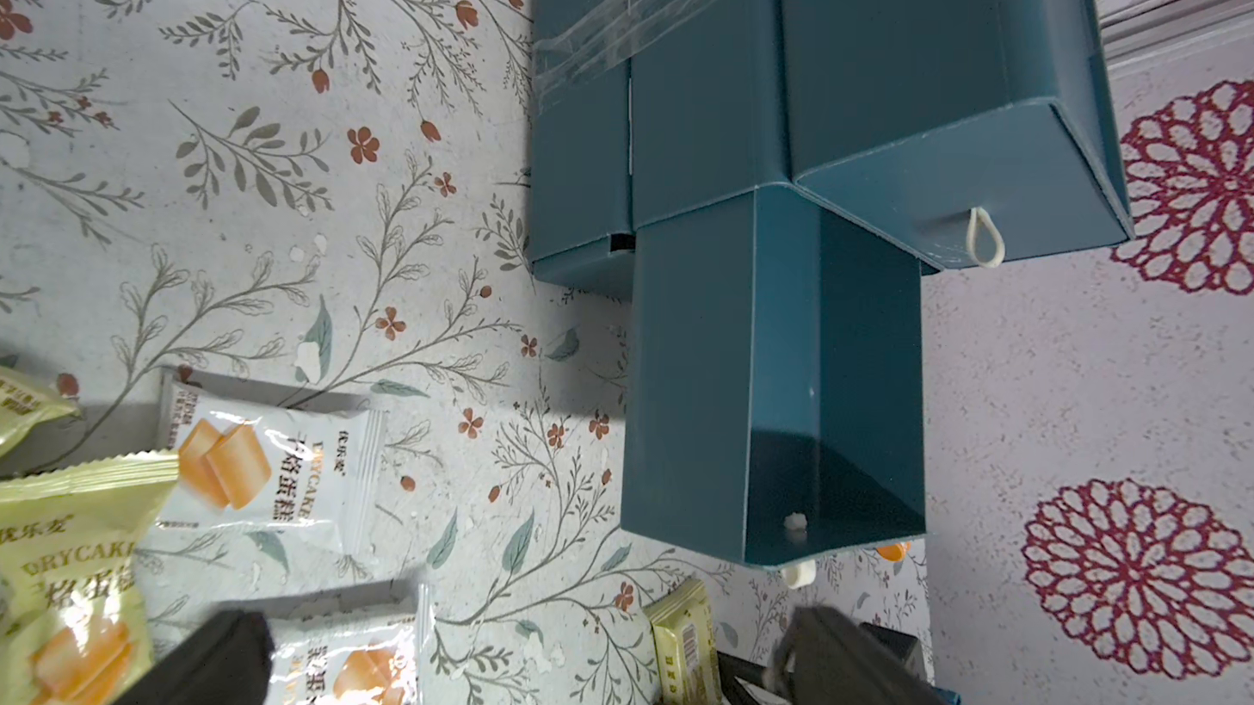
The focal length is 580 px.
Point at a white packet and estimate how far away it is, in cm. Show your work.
Pixel: (281, 469)
Edge pixels: (178, 450), (374, 478)
Size in pixels = √((374 − 178)² + (478 − 450)²) = 198 px
Real size ≈ 7.1 cm
Distance = focal length × real size ÷ size in pixels = 580 × 7.1 ÷ 198 = 20.8 cm
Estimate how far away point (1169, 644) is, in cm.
55.4
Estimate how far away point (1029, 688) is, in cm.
62.5
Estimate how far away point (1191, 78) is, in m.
0.611
